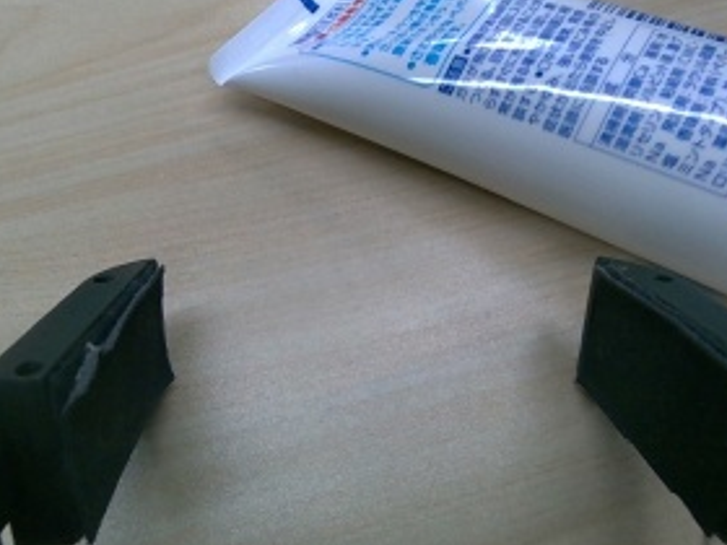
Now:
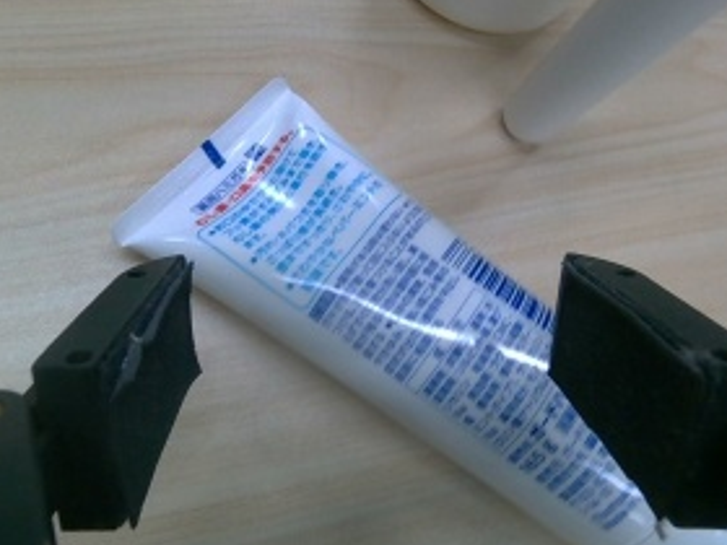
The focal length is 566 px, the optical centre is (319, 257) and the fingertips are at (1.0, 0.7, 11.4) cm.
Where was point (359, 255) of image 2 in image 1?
[487, 22]
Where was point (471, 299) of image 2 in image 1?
[637, 33]
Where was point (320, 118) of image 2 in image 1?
out of view
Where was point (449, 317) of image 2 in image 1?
[615, 52]
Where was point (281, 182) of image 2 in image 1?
[382, 2]
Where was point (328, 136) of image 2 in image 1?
out of view
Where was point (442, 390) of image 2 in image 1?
[626, 130]
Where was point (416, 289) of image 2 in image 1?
[565, 36]
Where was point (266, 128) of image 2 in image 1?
out of view
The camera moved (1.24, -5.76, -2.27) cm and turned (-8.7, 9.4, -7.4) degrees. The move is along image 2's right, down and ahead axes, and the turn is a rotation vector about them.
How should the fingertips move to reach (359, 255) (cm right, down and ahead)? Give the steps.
In image 1: (487, 22)
Lens distortion: small
Without the rotation = (487, 22) rotated by (8.7, -9.4, 7.4) degrees = (434, -55)
Parallax in y = -55 - 255 = -310 px
Pixels from centre = -55 - 257 = -312 px
Depth = (focal length · move down - pixels from centre · move ahead) / parallax = (566 · (-5.76) - (-312) · (-2.27)) / (-310) = (-3260.16 - 708.24) / (-310) = -3968.4 / (-310) = 12.8 cm
Right of the camera = (x - centre x) · depth / focal length = (359 - 319) · 12.8 / 566 = 0.9 cm
Down from the camera = (y - centre y) · depth / focal length = (255 - 257) · 12.8 / 566 = 0.0 cm
From the fingertips = (right, down, depth) - fingertips = (0.9, 0.0, 12.8) - (1.0, 0.7, 11.4) = (-0.1, -0.7, 1.4) cm
Between the fingers? no
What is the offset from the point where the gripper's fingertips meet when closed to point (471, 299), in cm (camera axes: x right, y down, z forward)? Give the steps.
In image 1: (637, 33)
Lens distortion: small
Without the rotation = (637, 33) rotated by (8.7, -9.4, 7.4) degrees = (571, -12)
Parallax in y = -12 - 299 = -311 px
Pixels from centre = -12 - 257 = -269 px
Depth = (focal length · move down - pixels from centre · move ahead) / parallax = (566 · (-5.76) - (-269) · (-2.27)) / (-311) = (-3260.16 - 610.63) / (-311) = -3870.79 / (-311) = 12.4 cm
Right of the camera = (x - centre x) · depth / focal length = (471 - 319) · 12.4 / 566 = 3.3 cm
Down from the camera = (y - centre y) · depth / focal length = (299 - 257) · 12.4 / 566 = 0.9 cm
From the fingertips = (right, down, depth) - fingertips = (3.3, 0.9, 12.4) - (1.0, 0.7, 11.4) = (2.3, 0.2, 1.0) cm
Between the fingers? maybe
